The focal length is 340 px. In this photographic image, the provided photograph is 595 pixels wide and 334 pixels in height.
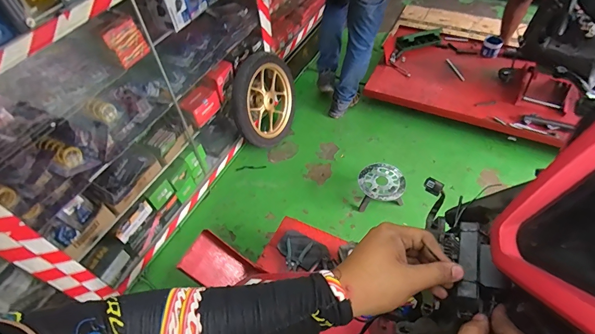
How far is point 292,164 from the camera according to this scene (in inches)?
73.38

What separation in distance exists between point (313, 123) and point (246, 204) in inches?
27.03

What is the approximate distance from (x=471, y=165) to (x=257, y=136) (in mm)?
1120

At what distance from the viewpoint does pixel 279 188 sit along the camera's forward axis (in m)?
1.76

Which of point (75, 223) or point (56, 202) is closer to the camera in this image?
point (56, 202)

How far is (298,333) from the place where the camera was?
0.34m

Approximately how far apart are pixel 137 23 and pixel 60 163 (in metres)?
0.53

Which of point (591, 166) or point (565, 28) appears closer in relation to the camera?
point (591, 166)

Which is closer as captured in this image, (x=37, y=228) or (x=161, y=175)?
(x=37, y=228)

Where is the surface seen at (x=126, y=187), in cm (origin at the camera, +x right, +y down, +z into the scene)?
(-66.8, 8.0, 134.4)

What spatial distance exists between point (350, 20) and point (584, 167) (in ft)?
5.27

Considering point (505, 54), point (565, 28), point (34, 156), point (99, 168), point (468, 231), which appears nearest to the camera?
point (468, 231)

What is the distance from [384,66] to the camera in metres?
2.16

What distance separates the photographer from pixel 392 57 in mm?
2201

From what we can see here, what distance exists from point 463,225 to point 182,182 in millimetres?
1422

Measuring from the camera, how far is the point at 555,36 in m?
1.74

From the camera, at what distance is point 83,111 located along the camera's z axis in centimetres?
123.2

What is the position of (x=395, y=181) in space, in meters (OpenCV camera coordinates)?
(0.461, 0.068, 1.623)

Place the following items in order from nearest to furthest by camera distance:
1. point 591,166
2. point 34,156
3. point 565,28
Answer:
point 591,166 < point 34,156 < point 565,28

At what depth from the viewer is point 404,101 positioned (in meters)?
2.03

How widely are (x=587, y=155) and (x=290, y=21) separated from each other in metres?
2.11

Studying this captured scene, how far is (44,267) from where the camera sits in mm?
1093

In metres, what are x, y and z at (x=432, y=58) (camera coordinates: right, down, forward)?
(0.863, -0.699, 2.206)
